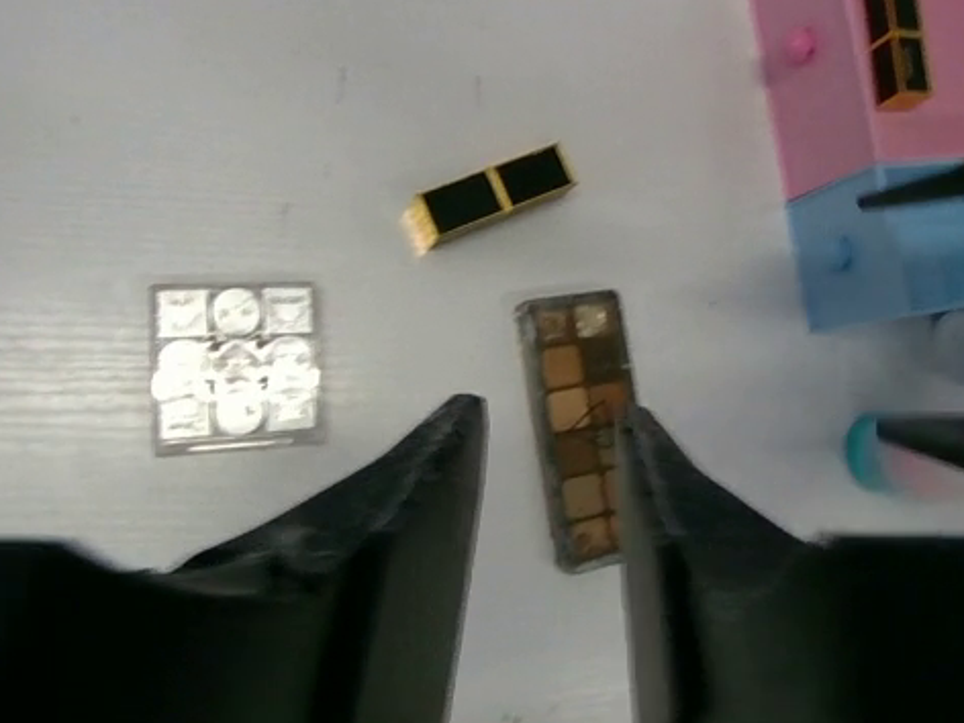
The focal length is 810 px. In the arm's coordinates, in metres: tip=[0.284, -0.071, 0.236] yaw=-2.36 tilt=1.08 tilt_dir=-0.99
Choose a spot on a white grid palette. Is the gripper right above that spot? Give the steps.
White grid palette: pixel (235, 366)
Spot straight below the gripper: (389, 442)
Offset right in the image ≈ -0.066 m
Offset up in the image ≈ 0.030 m
Image right, in the arm's axes = (cos(yaw), sin(yaw)) = (cos(-2.36), sin(-2.36)) = (-0.710, -0.704)
Image up, in the arm's axes = (-sin(yaw), cos(yaw)) = (0.704, -0.710)
Move = offset right * image right + offset up * image up = -0.066 * (-0.710, -0.704) + 0.030 * (0.704, -0.710) = (0.068, 0.025) m
Goal = tip + move = (0.284, -0.071) + (0.068, 0.025) = (0.352, -0.046) m
Distance to move = sqrt(0.068^2 + 0.025^2) = 0.072 m
Lined up (within 0.02 m)? 0.072 >= 0.02, so no
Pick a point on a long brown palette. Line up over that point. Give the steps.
Long brown palette: pixel (579, 423)
Spot straight below the gripper: (389, 442)
Offset right in the image ≈ 0.088 m
Offset up in the image ≈ 0.012 m
Image right, in the arm's axes = (cos(yaw), sin(yaw)) = (cos(-2.36), sin(-2.36)) = (-0.710, -0.704)
Image up, in the arm's axes = (-sin(yaw), cos(yaw)) = (0.704, -0.710)
Move = offset right * image right + offset up * image up = 0.088 * (-0.710, -0.704) + 0.012 * (0.704, -0.710) = (-0.054, -0.070) m
Goal = tip + move = (0.284, -0.071) + (-0.054, -0.070) = (0.230, -0.141) m
Distance to move = sqrt((-0.054)^2 + (-0.070)^2) = 0.088 m
Lined up already (within 0.02 m)? 0.088 >= 0.02, so no
